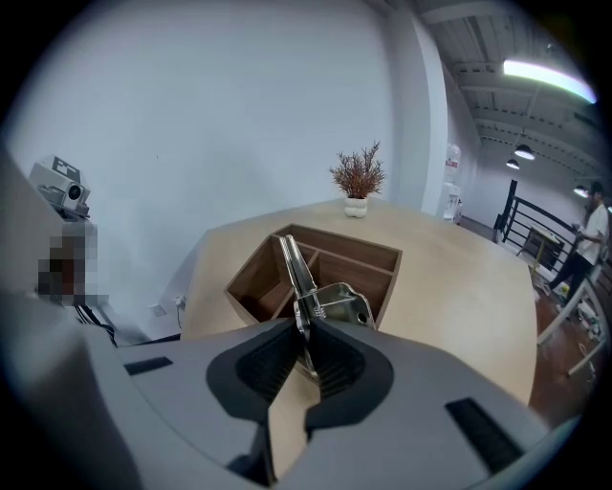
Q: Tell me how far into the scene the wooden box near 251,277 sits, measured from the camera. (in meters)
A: Around 0.223 meters.
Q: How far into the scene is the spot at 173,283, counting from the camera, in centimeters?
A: Around 64.6 centimeters.
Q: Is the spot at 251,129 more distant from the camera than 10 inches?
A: Yes.
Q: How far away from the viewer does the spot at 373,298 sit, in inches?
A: Around 6.3 inches.
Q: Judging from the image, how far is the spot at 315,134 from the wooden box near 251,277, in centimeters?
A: Around 78.2 centimeters.
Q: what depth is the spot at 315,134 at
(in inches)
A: Around 25.6 inches.
